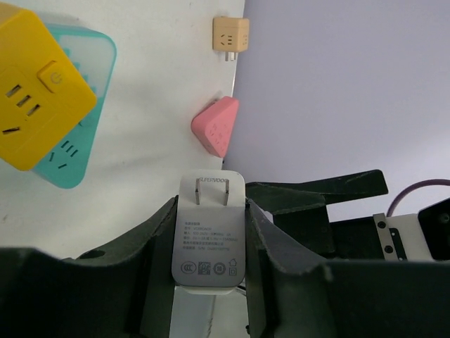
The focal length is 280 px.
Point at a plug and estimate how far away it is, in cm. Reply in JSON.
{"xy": [230, 31], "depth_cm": 50.1}
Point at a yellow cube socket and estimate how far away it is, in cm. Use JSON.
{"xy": [46, 96], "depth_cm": 14.0}
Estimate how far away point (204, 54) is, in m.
0.502
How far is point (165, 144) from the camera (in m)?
0.440
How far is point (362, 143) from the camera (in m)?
0.684
